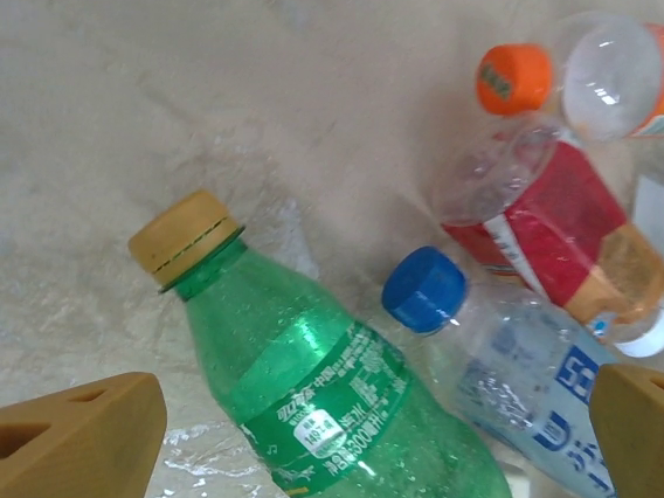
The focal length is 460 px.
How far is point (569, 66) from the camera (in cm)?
19.9
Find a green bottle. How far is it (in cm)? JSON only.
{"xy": [329, 403], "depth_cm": 12.5}
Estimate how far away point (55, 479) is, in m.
0.07
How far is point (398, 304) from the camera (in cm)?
17.5
